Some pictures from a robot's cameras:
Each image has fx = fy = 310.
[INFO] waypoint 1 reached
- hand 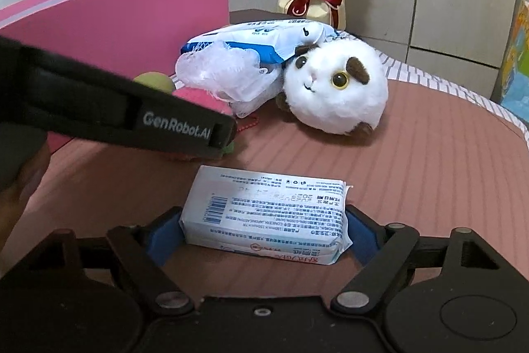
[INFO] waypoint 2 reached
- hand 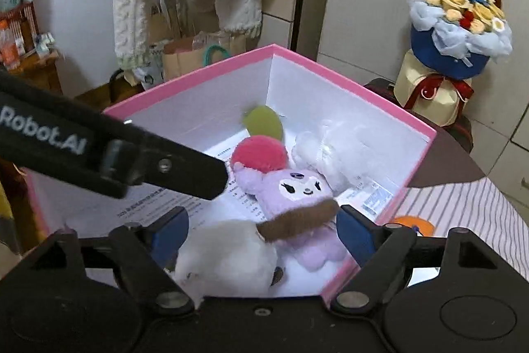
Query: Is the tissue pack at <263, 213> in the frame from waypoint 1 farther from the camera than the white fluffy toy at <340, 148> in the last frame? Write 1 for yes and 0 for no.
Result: 0
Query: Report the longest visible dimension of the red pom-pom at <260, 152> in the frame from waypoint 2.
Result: 2.1 inches
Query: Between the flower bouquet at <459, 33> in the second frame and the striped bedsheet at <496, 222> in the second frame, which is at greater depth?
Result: the flower bouquet
